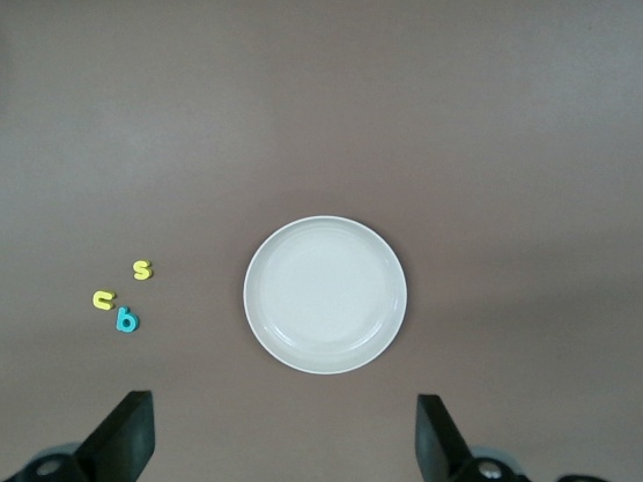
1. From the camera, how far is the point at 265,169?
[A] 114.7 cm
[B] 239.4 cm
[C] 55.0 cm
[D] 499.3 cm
[C]
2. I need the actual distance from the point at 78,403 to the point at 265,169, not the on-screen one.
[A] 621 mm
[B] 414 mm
[B]
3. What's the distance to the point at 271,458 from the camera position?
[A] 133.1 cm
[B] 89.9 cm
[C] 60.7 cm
[C]
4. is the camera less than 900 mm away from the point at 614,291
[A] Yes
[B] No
[A]
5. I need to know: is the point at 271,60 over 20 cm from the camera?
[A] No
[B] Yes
[B]
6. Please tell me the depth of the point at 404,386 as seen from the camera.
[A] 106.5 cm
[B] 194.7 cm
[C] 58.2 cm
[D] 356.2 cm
[C]
